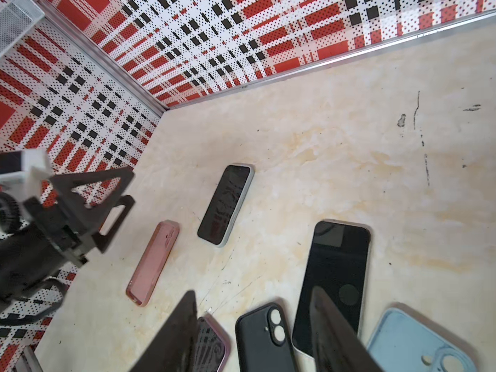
Query: If you want to line up with the black phone case at pixel (268, 366), is it a left or a right move? Answer in a sentence.
Result: For alignment with the black phone case at pixel (268, 366), the direction of travel is right.
Query: Tell me the sideways offset of the pale grey rubbery phone case at pixel (251, 173) relative to the end effector. (in mm) Answer in a sentence.
Result: Taken left-right from the claw, the pale grey rubbery phone case at pixel (251, 173) is located 7 mm to the right.
Query: What's the approach-axis offset to the pale grey rubbery phone case at pixel (251, 173) from the fingertips, in mm? Answer in a sentence.
Result: Along the gripper's pointing direction, the pale grey rubbery phone case at pixel (251, 173) lies ahead of the fingertips by 337 mm.
Query: I need the approach-axis distance from the fingertips to the black phone case at pixel (268, 366). (in mm) Answer in a sentence.
Result: The black phone case at pixel (268, 366) lies ahead of the gripper tips, along the gripper axis, by 92 mm.
